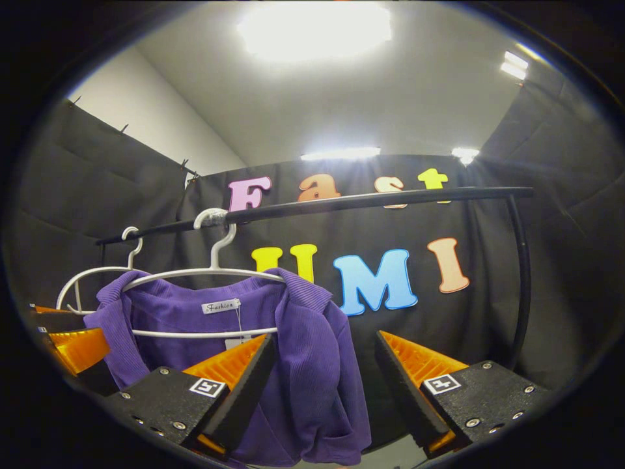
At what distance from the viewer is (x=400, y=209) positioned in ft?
3.272

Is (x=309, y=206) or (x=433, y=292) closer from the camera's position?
(x=309, y=206)

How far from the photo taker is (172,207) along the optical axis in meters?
1.109

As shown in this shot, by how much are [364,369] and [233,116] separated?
2885mm

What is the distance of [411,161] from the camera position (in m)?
1.138

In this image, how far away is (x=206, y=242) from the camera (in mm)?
1038

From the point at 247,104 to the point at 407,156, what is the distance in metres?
1.863

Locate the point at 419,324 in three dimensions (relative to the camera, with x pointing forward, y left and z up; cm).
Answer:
(76.6, -47.6, -45.6)

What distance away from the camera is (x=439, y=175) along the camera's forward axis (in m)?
1.046

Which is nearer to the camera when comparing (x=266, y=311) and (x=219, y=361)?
(x=219, y=361)

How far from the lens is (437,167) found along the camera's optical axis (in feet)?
3.556

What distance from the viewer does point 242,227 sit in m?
1.087

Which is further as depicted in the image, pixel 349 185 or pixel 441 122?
pixel 441 122

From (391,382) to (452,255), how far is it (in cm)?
96.7

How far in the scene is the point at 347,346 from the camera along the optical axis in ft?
0.957

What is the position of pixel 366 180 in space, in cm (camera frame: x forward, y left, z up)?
(111.7, -30.4, 34.7)

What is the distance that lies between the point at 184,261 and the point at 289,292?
3.221 feet
